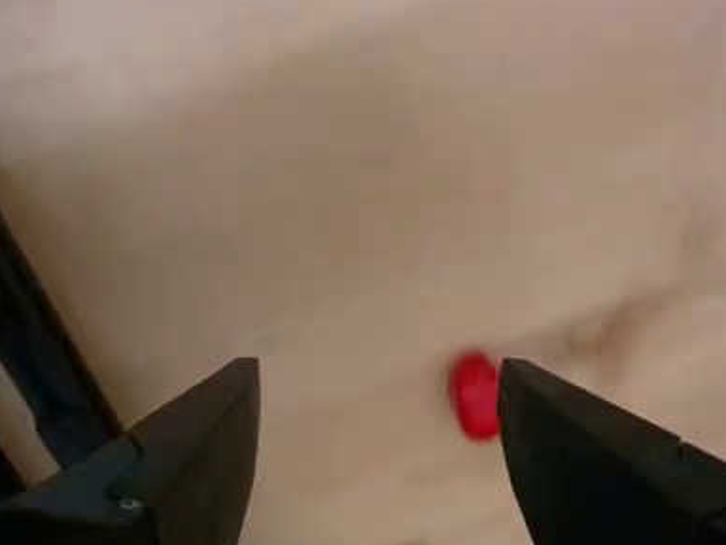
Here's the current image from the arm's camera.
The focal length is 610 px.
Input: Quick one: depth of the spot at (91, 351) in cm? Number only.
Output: 24.3
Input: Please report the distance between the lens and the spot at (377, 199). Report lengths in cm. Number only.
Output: 24.1
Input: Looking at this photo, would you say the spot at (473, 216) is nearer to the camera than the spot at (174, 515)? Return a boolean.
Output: False
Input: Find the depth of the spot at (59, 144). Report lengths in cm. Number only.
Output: 21.3
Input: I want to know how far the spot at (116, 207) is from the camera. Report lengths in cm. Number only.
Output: 22.4
